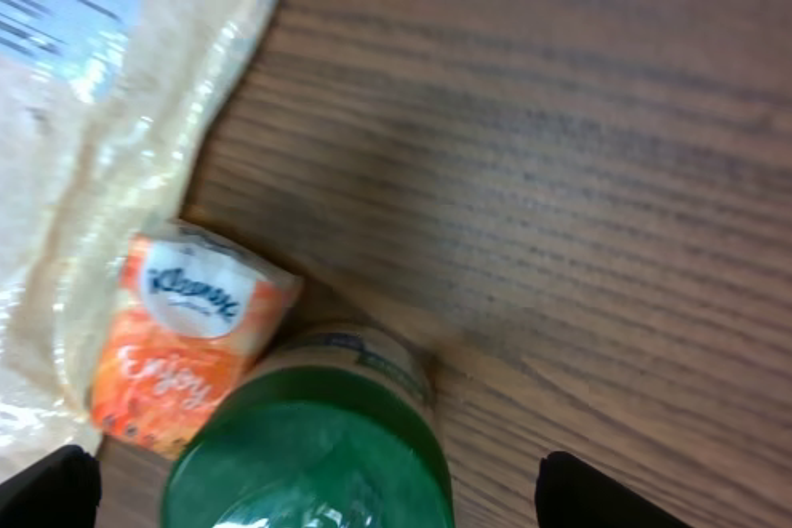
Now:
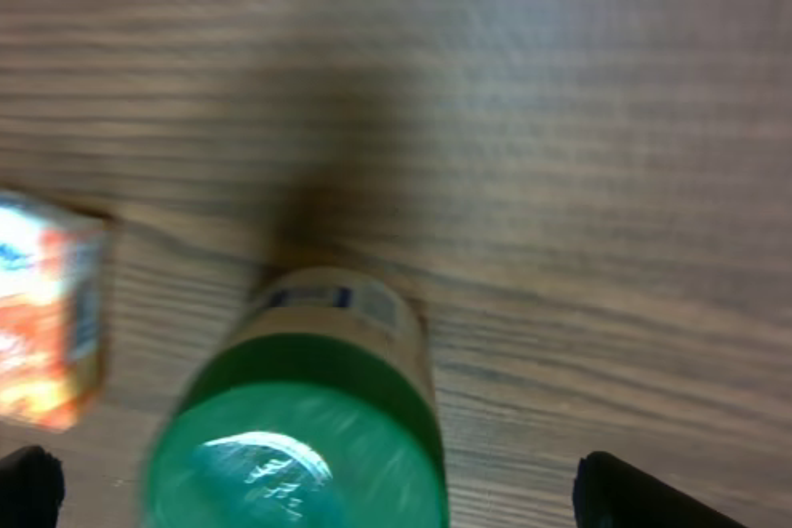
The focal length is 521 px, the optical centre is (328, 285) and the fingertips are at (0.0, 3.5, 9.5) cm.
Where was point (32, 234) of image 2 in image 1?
[244, 285]
